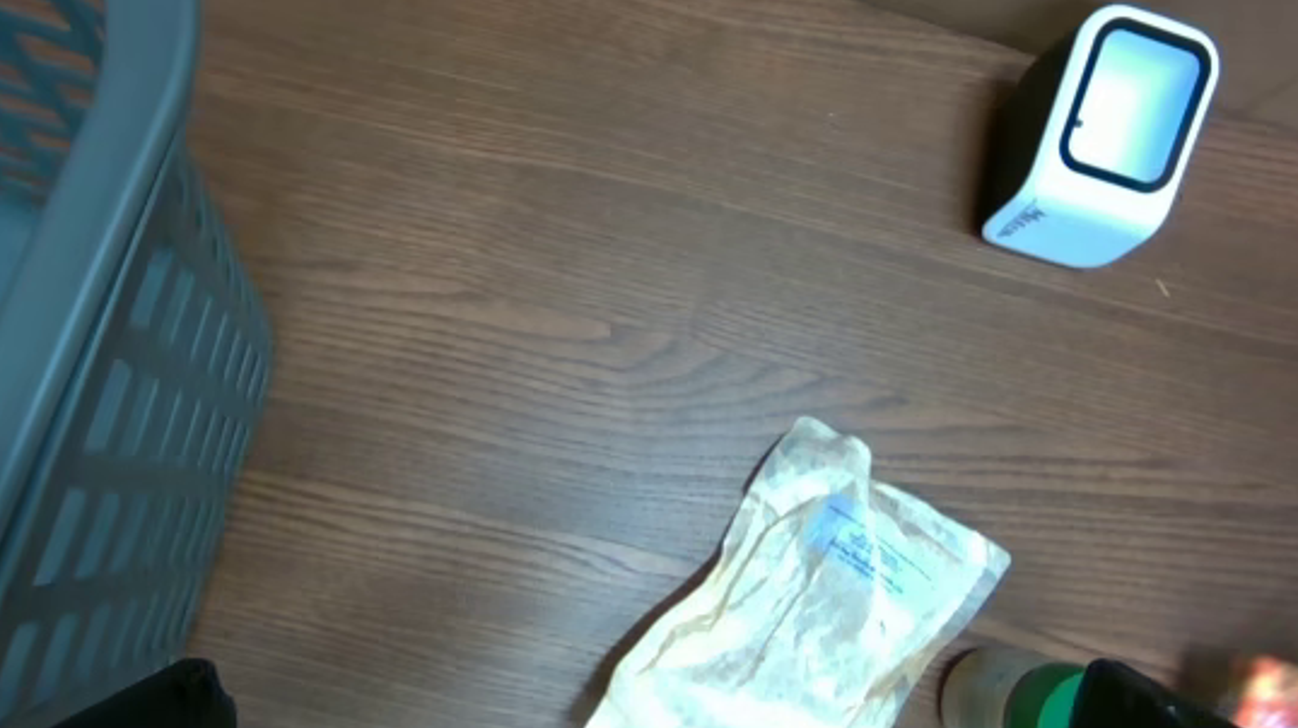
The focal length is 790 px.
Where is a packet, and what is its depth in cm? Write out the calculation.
Pixel: (741, 719)
Edges: (703, 583), (893, 719)
Size in the image = √((893 − 703)² + (719 − 583)²) = 234 px
True size ≈ 12.3 cm
Depth = focal length × true size ÷ size in the image = 790 × 12.3 ÷ 234 = 41.5 cm
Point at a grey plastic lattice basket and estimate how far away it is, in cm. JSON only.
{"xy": [56, 341], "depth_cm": 16.0}
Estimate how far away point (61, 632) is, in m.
0.229
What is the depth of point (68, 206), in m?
0.163
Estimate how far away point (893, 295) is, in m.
0.485
